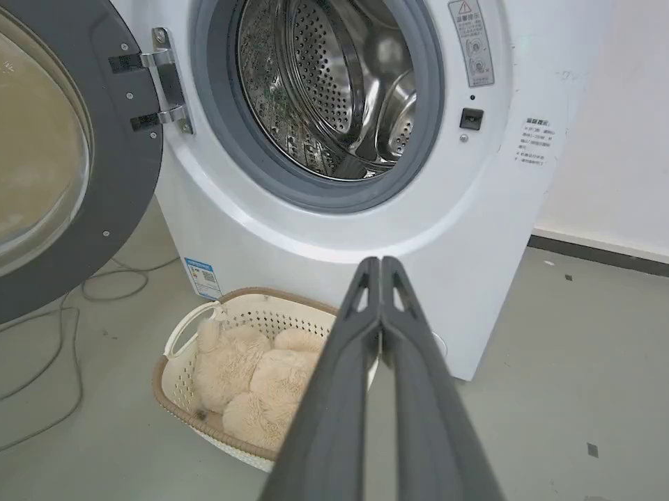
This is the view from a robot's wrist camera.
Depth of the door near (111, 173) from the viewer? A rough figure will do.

48 centimeters

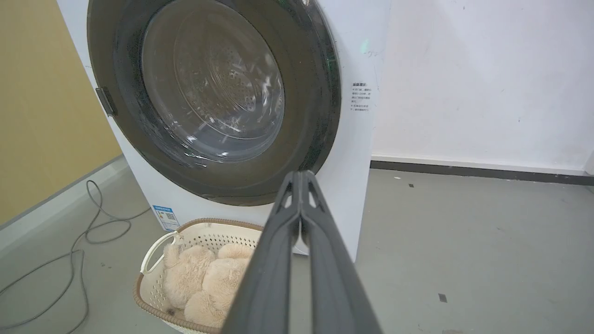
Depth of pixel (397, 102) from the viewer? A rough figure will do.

84 centimeters

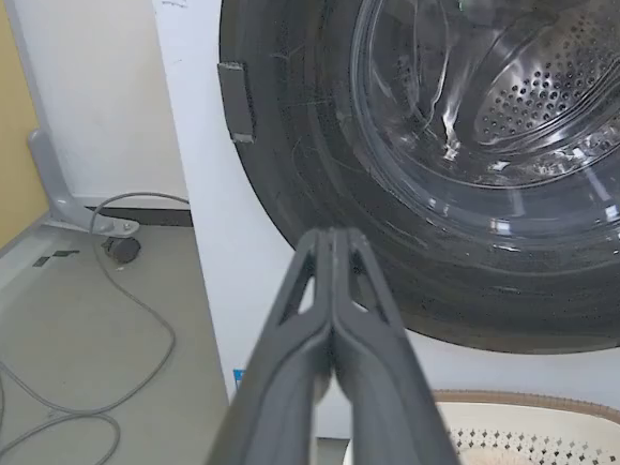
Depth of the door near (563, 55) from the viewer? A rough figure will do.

42 centimeters

